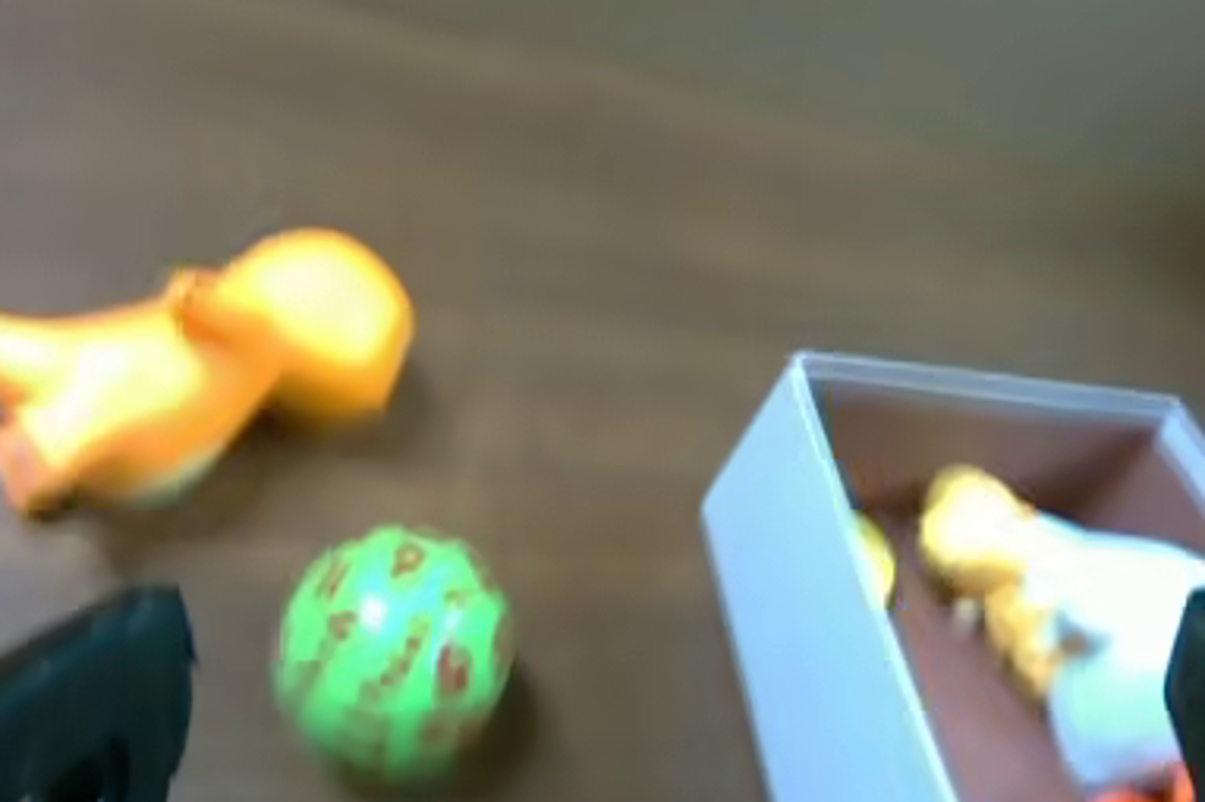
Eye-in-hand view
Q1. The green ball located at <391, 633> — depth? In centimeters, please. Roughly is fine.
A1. About 27 cm.

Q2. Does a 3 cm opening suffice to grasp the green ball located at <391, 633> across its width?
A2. No.

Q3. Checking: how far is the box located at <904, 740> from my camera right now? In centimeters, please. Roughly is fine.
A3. About 28 cm.

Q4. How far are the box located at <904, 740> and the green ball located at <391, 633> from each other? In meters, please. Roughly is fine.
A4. About 0.14 m.

